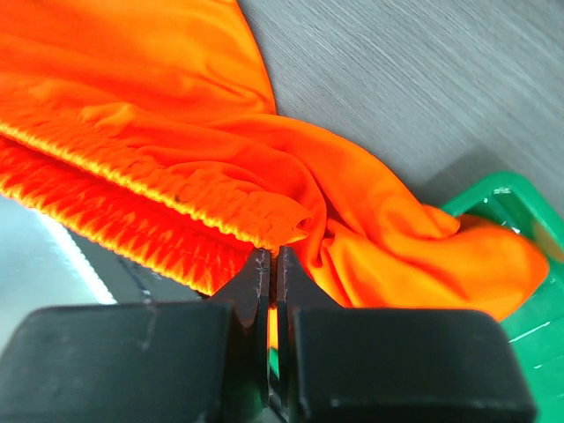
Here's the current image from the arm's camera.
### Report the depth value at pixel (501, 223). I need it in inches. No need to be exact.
11 inches, roughly.

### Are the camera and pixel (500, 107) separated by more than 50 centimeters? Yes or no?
No.

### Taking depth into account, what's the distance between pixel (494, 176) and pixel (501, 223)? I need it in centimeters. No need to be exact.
Somewhere around 7 centimeters.

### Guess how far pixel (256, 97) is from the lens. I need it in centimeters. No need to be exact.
34 centimeters.

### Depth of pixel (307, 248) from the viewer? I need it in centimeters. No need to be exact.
Depth: 28 centimeters.

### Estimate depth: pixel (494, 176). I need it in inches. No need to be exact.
Around 9 inches.

